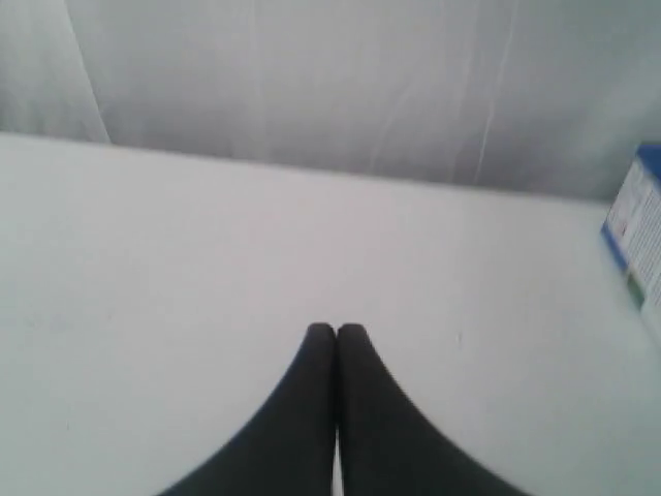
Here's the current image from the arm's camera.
**Question:** how far away is the spot at [413, 316] from the camera in this shot
Measure in cm. Round it.
**Answer:** Close to 48 centimeters.

**Question:** So how far is the spot at [557, 409] from the spot at [464, 287] in cm? Round it.
**Answer:** Roughly 14 centimeters.

**Question:** Quick one: depth of the spot at [464, 287] in cm? Round it.
**Answer:** Looks like 51 centimeters.

**Question:** Can you tell how far the spot at [471, 441] is from the camera in cm? Round it.
**Answer:** Around 39 centimeters.

**Question:** Range to the spot at [557, 409] in cm? Round it.
**Answer:** Maybe 42 centimeters.

**Question:** Which of these is closer to the viewer: the spot at [618, 21] or the spot at [127, 136]?
**Answer:** The spot at [618, 21], it seems.

**Question:** The spot at [93, 307] closer than 80 centimeters to the lens? True or false?
**Answer:** true

